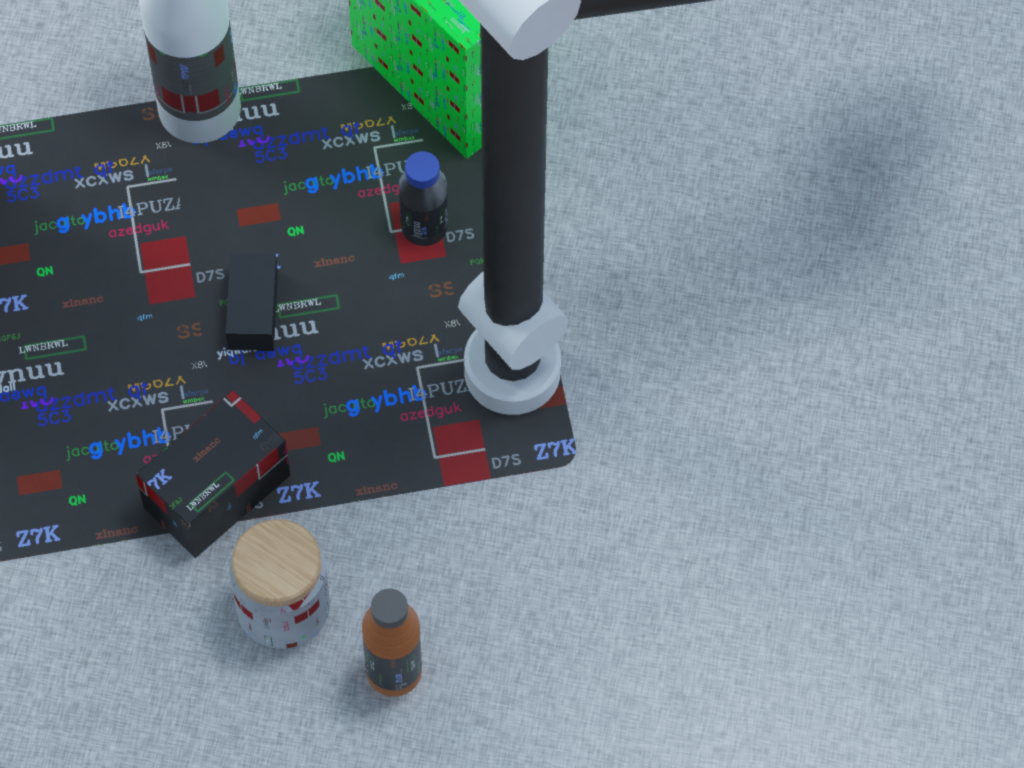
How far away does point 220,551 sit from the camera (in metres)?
2.839

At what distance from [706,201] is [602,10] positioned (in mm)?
640

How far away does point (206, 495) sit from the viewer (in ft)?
9.116

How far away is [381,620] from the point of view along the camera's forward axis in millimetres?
2654

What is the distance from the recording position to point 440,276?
2955mm

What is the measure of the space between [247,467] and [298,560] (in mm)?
113

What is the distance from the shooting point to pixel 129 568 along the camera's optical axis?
2.831 metres

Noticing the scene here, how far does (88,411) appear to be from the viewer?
2894mm

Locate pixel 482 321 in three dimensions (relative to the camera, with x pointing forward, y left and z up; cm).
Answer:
(279.0, 2.5, 5.3)

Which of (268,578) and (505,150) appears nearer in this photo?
(505,150)

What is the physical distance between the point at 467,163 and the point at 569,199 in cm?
10.0

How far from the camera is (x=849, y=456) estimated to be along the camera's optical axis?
2.882 meters

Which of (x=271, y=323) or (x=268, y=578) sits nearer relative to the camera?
(x=268, y=578)

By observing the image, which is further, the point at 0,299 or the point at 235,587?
the point at 0,299

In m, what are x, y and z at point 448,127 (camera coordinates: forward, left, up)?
(2.992, 0.058, 0.234)

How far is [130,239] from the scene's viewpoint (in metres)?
2.969

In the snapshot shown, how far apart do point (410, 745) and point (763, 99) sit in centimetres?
70.6
